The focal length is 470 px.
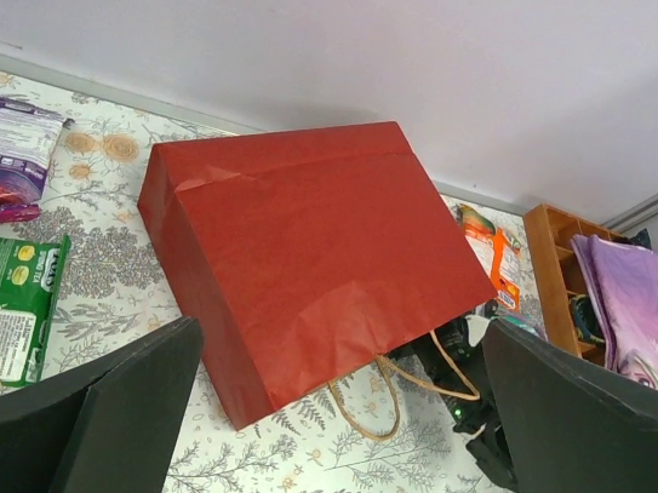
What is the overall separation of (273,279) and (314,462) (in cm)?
20.5

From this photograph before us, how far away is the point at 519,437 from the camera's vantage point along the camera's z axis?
0.118 m

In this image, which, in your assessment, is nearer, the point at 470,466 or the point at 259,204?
the point at 259,204

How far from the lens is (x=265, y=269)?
422 mm

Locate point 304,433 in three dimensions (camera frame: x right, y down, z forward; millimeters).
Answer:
(-25, 196, 488)

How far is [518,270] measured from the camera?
75.0 cm

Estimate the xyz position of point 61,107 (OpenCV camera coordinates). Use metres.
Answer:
(-0.302, -0.157, 0.551)

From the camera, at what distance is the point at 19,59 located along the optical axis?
55.7 centimetres

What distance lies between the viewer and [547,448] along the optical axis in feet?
0.330

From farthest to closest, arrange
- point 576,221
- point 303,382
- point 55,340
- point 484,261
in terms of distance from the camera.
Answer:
point 576,221, point 484,261, point 55,340, point 303,382

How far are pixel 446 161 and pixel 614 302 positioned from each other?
343mm

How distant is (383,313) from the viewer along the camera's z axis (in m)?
0.452

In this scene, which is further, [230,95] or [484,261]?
[484,261]

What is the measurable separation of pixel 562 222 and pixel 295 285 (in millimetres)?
619

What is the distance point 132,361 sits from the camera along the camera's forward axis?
105 millimetres

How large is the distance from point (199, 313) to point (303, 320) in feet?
0.349

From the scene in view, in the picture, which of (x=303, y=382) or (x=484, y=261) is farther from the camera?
(x=484, y=261)

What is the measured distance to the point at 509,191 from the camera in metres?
0.847

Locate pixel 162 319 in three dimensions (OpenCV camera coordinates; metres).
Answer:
(-0.169, 0.074, 0.484)

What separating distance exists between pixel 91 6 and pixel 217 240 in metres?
0.302

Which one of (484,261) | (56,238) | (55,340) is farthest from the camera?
(484,261)

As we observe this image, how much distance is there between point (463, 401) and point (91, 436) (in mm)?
452

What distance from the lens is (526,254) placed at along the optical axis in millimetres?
800
